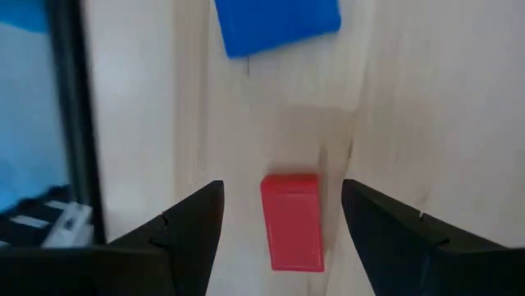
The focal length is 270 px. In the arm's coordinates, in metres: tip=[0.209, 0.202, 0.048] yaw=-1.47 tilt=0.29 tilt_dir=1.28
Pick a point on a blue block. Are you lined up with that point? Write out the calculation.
Blue block: pixel (263, 24)
Going straight down, the gripper lands at: (305, 152)
Offset right in the image ≈ -0.024 m
Offset up in the image ≈ 0.073 m
Image right, in the arm's axes = (cos(yaw), sin(yaw)) = (cos(-1.47), sin(-1.47)) = (0.101, -0.995)
Image up, in the arm's axes = (-sin(yaw), cos(yaw)) = (0.995, 0.101)
Move = offset right · image right + offset up · image up = -0.024 · (0.101, -0.995) + 0.073 · (0.995, 0.101) = (0.070, 0.031) m
Goal = tip + move = (0.209, 0.202) + (0.070, 0.031) = (0.279, 0.233) m
Distance to move = √(0.070² + 0.031²) = 0.077 m
Lined up (within 0.02 m)? 0.077 ≥ 0.02, so no
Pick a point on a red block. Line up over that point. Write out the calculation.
Red block: pixel (289, 190)
Going straight down, the gripper lands at: (305, 152)
Offset right in the image ≈ -0.007 m
Offset up in the image ≈ -0.018 m
Image right, in the arm's axes = (cos(yaw), sin(yaw)) = (cos(-1.47), sin(-1.47)) = (0.101, -0.995)
Image up, in the arm's axes = (-sin(yaw), cos(yaw)) = (0.995, 0.101)
Move = offset right · image right + offset up · image up = -0.007 · (0.101, -0.995) + (-0.018) · (0.995, 0.101) = (-0.019, 0.005) m
Goal = tip + move = (0.209, 0.202) + (-0.019, 0.005) = (0.190, 0.207) m
Distance to move = √((-0.019)² + 0.005²) = 0.01965 m
Lined up before the move (within 0.02 m)? 0.01965 < 0.02, so yes
